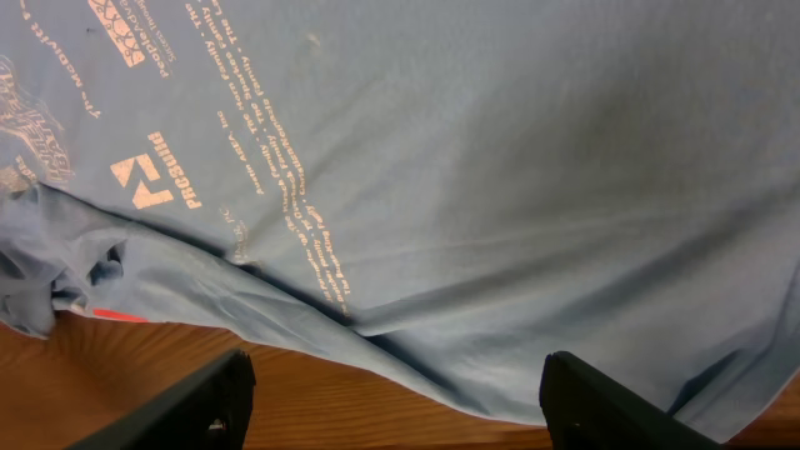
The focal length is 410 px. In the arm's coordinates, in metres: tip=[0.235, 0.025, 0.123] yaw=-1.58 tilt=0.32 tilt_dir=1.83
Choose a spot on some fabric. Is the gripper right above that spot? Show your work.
Fabric: at (440, 189)
Spot straight below the gripper: (479, 169)
Offset right in the picture ≈ -0.020 m
Offset up in the picture ≈ -0.014 m
Picture right, in the arm's axes = (cos(yaw), sin(yaw)) = (cos(-1.58), sin(-1.58)) = (-0.009, -1.000)
Picture up, in the arm's axes = (-sin(yaw), cos(yaw)) = (1.000, -0.009)
Move = offset right × picture right + offset up × picture up = -0.020 × (-0.009, -1.000) + (-0.014) × (1.000, -0.009) = (-0.014, 0.020) m
Goal = tip + move = (0.235, 0.025) + (-0.014, 0.020) = (0.221, 0.045) m
Length of the move = √((-0.014)² + 0.020²) = 0.024 m
Lined up (within 0.02 m)? 0.024 ≥ 0.02, so no
